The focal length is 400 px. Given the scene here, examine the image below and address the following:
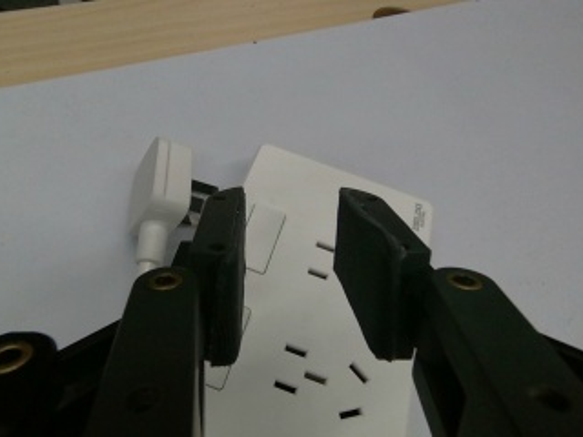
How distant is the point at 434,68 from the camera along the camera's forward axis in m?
0.28

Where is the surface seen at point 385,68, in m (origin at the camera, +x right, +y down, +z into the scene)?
(0.063, -0.102, 0.272)

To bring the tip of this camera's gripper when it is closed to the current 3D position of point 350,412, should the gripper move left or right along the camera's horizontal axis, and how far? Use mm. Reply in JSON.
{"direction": "right", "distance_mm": 18}

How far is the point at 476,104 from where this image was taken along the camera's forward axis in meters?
0.27

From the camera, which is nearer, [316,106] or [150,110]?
[150,110]

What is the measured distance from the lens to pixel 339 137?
0.23 metres

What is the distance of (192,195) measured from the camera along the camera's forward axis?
17.2cm

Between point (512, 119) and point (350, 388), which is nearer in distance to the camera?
point (350, 388)

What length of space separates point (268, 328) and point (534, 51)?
30.9 centimetres

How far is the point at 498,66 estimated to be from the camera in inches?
11.69

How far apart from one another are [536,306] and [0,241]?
24.9 cm

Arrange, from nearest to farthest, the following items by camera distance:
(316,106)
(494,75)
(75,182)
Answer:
(75,182) < (316,106) < (494,75)

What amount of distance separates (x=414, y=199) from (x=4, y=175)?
19.3 centimetres

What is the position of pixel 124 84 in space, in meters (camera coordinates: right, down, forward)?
(-0.096, -0.077, 0.220)

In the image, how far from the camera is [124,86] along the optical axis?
219 millimetres

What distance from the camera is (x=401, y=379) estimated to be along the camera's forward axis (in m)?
0.14

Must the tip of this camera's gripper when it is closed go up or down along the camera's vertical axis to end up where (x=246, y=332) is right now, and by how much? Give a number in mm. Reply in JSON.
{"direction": "down", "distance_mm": 33}

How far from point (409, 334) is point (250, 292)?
0.07 m

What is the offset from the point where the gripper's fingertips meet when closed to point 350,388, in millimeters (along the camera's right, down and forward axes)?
(19, 51, 24)

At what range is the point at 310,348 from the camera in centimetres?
14.2

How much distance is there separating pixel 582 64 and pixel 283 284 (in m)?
0.31

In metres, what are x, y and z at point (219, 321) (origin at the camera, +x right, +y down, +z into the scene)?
(-0.015, 0.021, 0.081)

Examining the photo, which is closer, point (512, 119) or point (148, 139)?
point (148, 139)

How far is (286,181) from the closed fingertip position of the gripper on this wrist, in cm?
6.8

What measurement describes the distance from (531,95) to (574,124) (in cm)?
3.4

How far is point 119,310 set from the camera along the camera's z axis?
15.8cm

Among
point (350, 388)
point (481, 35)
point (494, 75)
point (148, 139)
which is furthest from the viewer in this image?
point (481, 35)
